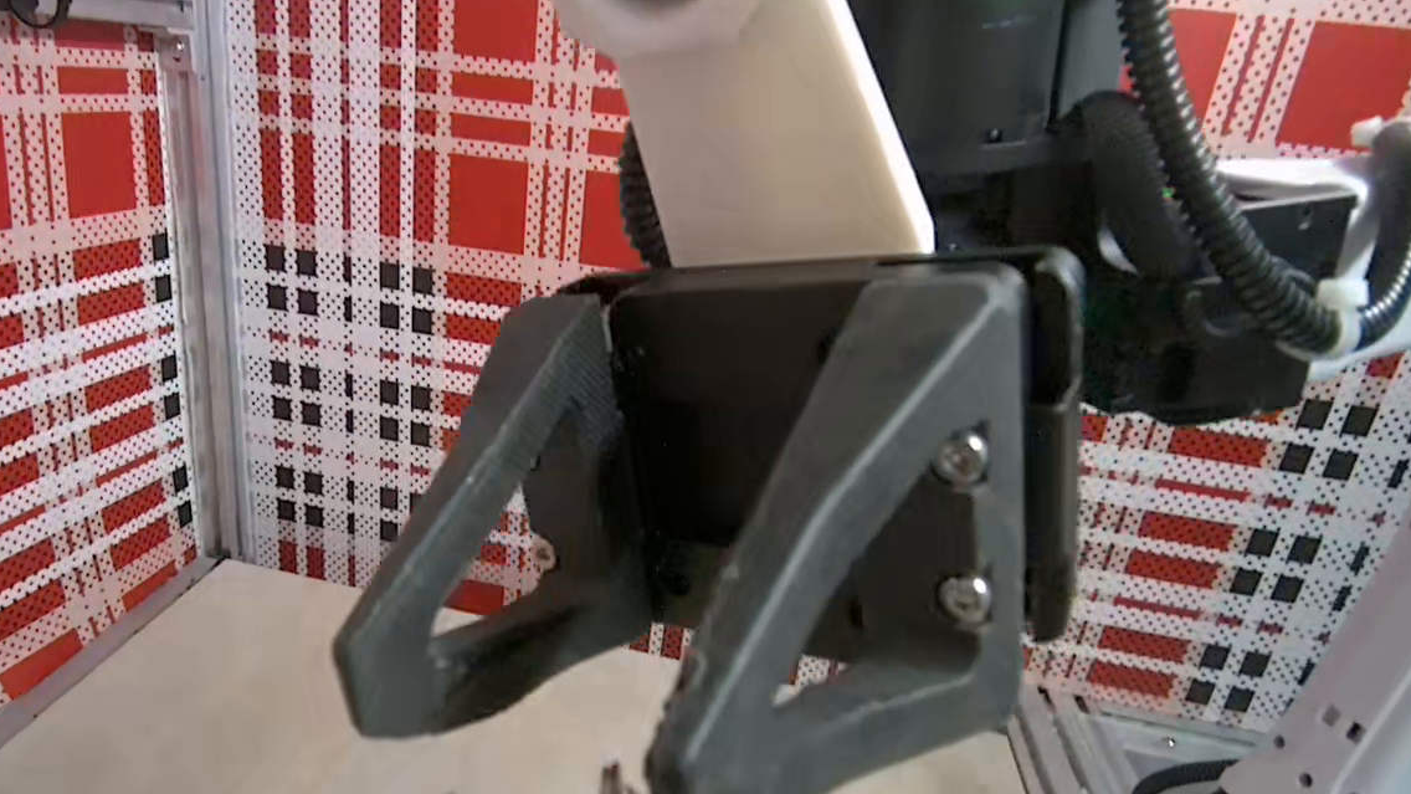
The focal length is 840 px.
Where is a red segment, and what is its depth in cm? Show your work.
Location: (1363, 60)
Edges: (1300, 68), (1402, 103)
Size in pixels = √((1402 - 1300)² + (103 - 68)²) = 108 px
Real size ≈ 6.9 cm
Distance = focal length × real size / size in pixels = 840 × 6.9 / 108 = 53.7 cm
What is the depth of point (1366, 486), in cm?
62.9
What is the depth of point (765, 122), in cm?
14.1
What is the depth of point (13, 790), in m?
0.533
